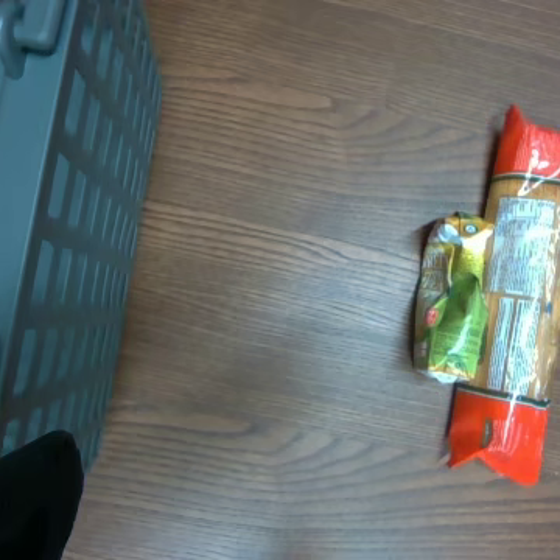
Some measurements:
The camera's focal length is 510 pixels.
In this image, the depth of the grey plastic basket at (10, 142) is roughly 17.9 cm.
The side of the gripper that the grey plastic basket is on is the left.
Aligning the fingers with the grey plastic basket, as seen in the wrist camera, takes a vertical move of 3.8 cm up.
